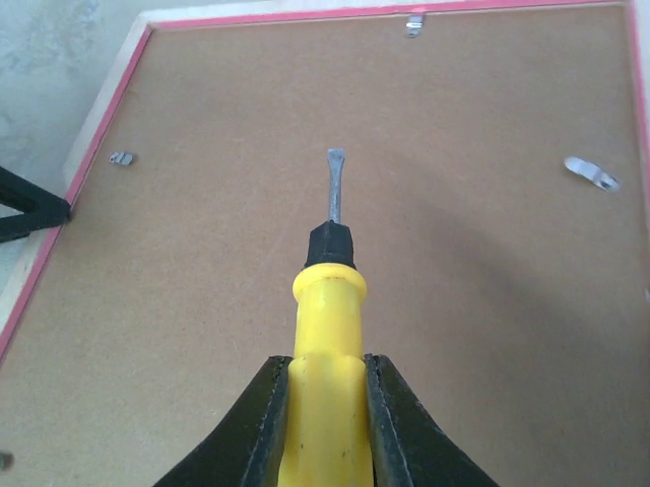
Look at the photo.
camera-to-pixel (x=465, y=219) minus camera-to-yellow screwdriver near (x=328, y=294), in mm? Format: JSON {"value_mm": 94}
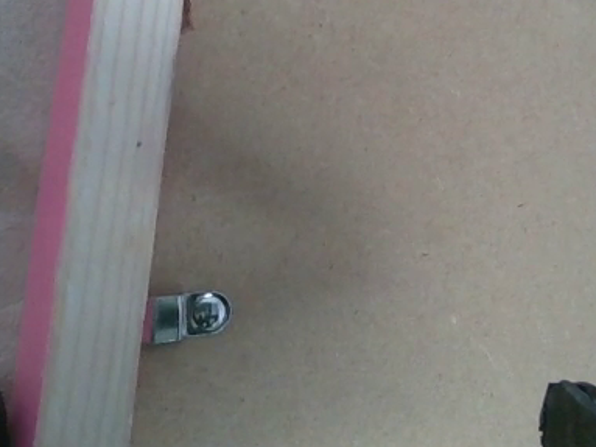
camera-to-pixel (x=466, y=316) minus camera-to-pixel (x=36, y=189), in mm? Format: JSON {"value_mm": 57}
